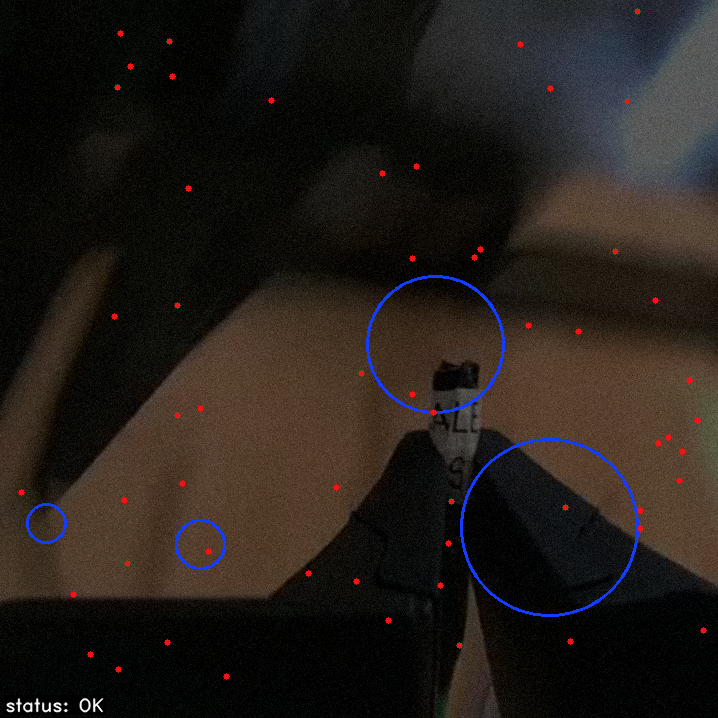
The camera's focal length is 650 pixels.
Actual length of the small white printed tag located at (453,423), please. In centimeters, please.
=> 2.0 centimetres.
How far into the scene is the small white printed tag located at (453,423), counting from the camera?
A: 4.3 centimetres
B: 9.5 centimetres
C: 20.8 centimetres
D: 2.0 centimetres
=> B
